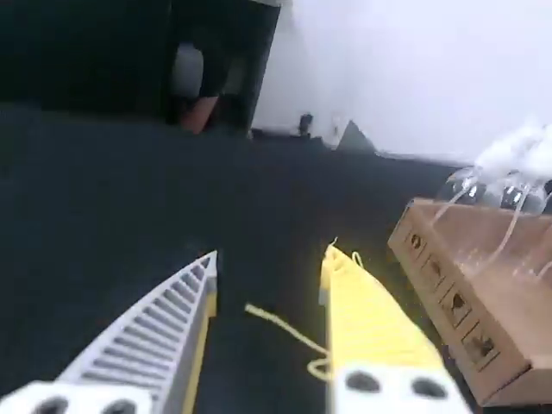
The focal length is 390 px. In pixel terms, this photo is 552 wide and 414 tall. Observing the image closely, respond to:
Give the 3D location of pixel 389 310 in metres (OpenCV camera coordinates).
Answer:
(0.031, 0.027, 0.099)

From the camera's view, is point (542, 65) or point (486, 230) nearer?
point (486, 230)

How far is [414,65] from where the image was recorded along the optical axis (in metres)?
1.28

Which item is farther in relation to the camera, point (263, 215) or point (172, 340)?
point (263, 215)

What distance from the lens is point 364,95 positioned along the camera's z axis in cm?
160.7

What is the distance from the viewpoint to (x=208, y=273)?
0.389ft

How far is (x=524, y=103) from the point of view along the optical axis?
871mm

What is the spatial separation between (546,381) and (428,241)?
0.381 ft

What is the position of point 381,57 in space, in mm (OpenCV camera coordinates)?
(436, -549, 1485)

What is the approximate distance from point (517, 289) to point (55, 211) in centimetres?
41.1

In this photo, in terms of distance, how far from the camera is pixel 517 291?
1.192 ft

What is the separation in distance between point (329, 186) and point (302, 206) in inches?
2.33

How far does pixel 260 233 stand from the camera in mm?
350

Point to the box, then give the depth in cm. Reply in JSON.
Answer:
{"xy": [471, 293], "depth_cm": 26.3}

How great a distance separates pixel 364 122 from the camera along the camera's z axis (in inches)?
62.63

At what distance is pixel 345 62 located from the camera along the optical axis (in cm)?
180.1

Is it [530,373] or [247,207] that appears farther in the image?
[247,207]

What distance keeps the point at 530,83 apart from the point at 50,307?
3.270 feet
